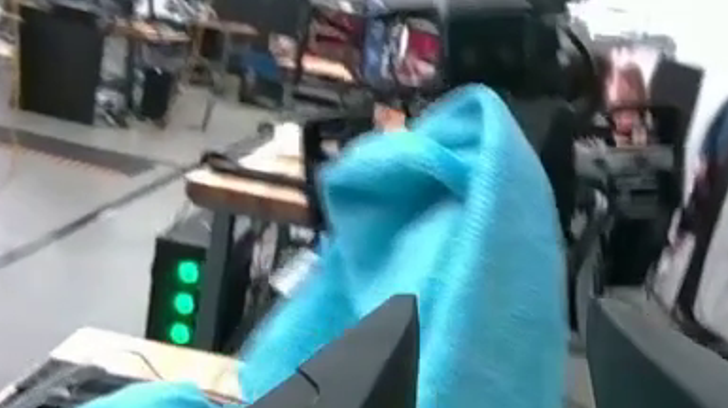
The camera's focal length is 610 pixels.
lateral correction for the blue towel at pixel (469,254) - Left 0.6 centimeters
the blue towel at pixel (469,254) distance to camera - 17.1 centimeters
